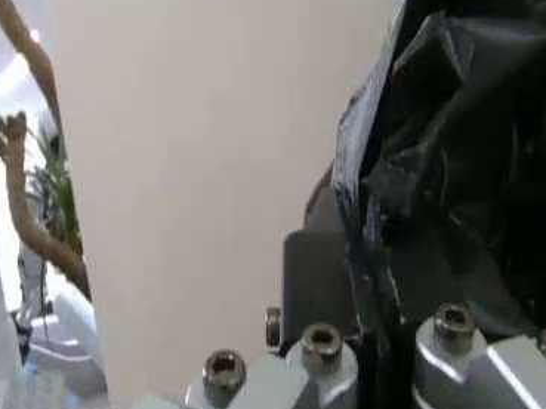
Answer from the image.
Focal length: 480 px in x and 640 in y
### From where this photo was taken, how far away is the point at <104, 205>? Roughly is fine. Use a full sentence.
The point at <104, 205> lies at roughly 61 cm from the camera.

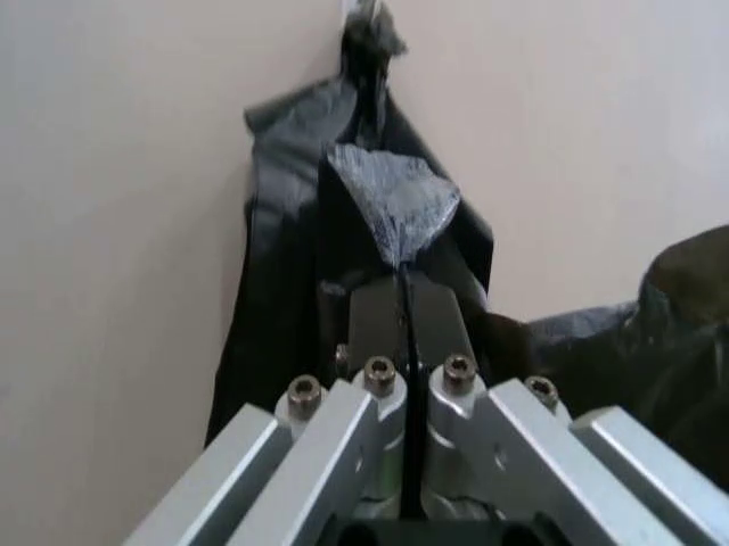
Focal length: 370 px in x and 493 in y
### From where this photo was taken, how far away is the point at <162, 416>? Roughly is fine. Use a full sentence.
The point at <162, 416> lies at roughly 34 cm from the camera.

